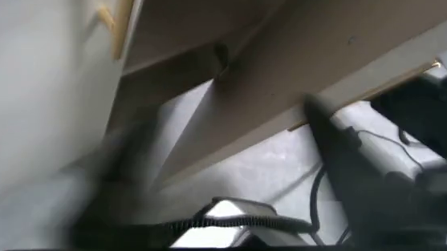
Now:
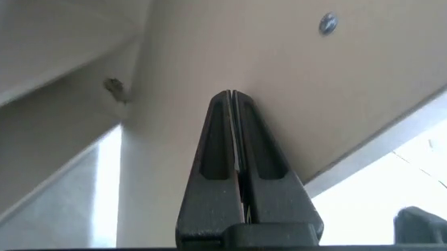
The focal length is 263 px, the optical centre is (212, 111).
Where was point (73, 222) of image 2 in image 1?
[162, 137]
